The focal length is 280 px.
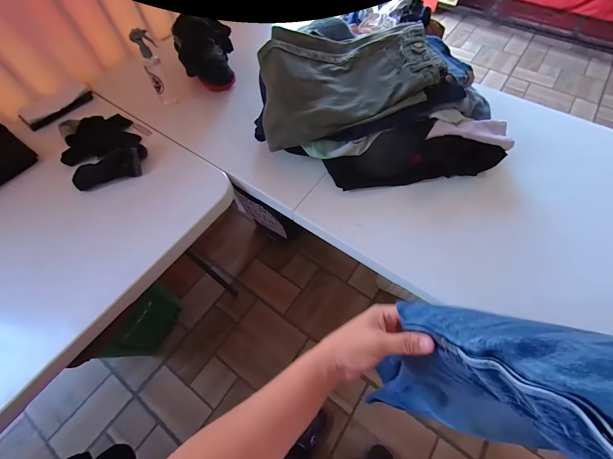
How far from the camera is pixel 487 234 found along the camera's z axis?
0.728 metres

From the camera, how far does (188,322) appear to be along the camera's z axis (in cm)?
132.9

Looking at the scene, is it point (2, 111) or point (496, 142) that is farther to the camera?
point (2, 111)

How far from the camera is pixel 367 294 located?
1319 millimetres

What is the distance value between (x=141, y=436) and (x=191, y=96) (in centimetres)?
123.4

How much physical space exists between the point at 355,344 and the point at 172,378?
1.145 meters

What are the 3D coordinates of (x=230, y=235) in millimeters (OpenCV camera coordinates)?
(-403, 30, 1465)

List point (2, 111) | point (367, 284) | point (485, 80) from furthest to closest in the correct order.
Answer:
point (485, 80), point (367, 284), point (2, 111)

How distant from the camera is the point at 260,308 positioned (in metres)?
1.239

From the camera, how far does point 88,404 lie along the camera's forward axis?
3.695 feet

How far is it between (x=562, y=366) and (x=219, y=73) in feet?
3.280

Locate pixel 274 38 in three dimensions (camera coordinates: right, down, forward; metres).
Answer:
(-0.077, -0.454, 0.655)

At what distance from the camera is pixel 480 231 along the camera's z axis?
73.2cm

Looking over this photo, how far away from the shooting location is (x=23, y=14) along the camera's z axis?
77.2 centimetres

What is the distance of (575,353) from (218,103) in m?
1.051

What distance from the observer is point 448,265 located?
0.758 meters

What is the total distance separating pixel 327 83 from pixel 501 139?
0.435 metres

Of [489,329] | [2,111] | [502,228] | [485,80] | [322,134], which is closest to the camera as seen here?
[489,329]

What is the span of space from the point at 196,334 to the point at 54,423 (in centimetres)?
58.0

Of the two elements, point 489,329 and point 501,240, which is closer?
point 489,329

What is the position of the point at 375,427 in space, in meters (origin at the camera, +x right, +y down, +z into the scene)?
(0.264, 0.765, 1.065)

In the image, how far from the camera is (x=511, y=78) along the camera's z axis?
2.121 m
